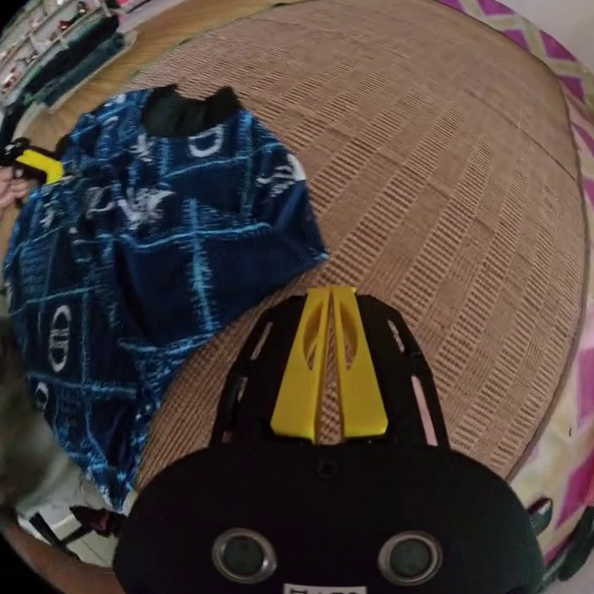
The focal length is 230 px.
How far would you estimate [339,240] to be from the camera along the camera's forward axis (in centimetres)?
27.0

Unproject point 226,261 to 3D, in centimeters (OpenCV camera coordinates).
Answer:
(-7.9, -3.9, 25.3)

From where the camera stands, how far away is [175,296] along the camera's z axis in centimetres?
24.5

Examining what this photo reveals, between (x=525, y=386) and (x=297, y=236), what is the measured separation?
382 millimetres

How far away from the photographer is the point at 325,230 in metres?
0.274

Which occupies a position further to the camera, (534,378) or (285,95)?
(285,95)

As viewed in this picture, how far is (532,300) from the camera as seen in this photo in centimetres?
22.7

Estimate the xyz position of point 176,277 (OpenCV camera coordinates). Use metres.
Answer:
(-0.138, -0.021, 0.249)

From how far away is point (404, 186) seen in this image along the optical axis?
273mm

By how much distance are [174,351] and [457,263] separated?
35.7 cm

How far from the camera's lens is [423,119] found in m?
0.292

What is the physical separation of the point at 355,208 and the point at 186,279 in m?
0.221

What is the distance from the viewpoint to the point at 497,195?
0.259m

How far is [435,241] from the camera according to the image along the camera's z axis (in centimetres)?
25.9

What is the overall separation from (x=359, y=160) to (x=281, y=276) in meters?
0.202

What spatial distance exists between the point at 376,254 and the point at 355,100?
29.7cm

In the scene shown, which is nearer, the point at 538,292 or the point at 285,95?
the point at 538,292

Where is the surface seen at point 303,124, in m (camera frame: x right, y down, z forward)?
(0.001, -0.267, 0.305)

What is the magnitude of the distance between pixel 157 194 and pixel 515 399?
587 millimetres

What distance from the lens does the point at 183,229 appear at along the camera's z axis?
0.265 metres
